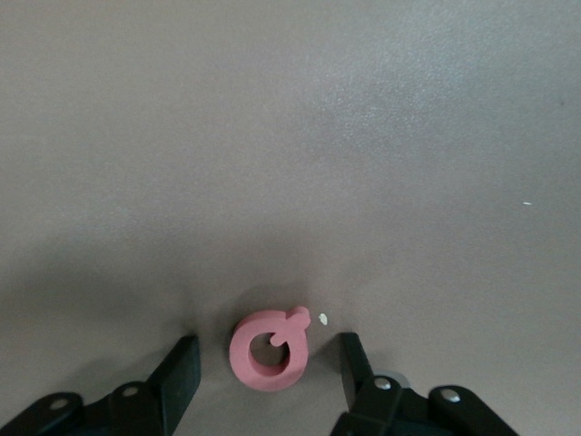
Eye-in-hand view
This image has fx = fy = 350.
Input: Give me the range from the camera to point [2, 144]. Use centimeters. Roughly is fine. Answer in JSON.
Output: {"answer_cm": 14}
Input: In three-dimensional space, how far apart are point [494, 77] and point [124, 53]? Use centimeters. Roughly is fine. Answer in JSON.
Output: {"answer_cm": 15}
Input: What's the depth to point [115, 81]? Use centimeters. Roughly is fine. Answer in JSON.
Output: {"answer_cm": 14}
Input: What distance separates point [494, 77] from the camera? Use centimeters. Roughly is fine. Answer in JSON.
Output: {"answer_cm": 14}
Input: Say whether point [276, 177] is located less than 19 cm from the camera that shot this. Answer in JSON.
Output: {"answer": true}
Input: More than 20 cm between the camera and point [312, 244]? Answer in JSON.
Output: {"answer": false}
